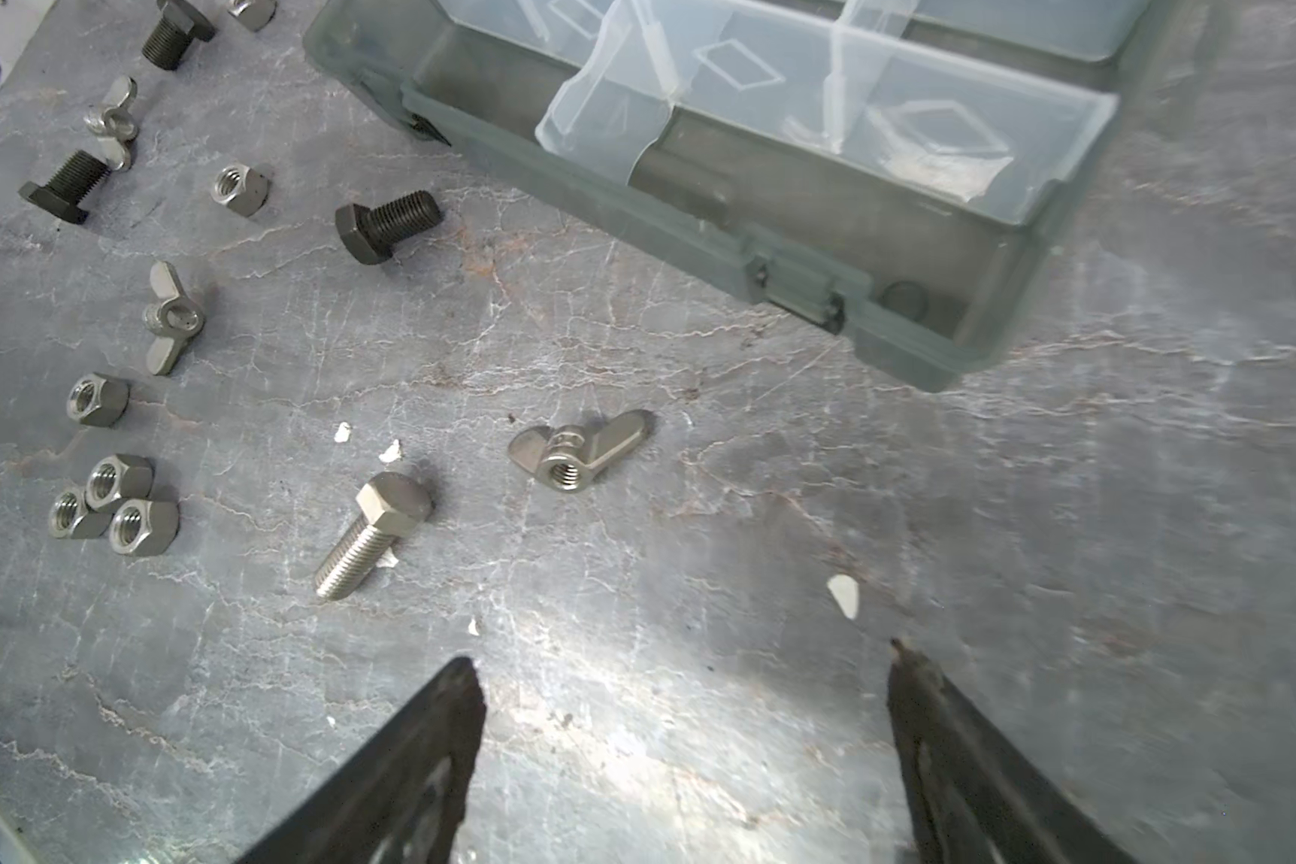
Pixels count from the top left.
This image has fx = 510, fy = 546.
Q1. If this photo were mirrored top-to-bottom, would the silver screw at [373, 536] appear on the left or right of the wing nut at [580, 450]?
A. left
B. right
A1. A.

Q2. From the camera's view, can you rule out the silver screw at [373, 536] being to the right of the wing nut at [580, 450]?
A. no
B. yes
A2. B.

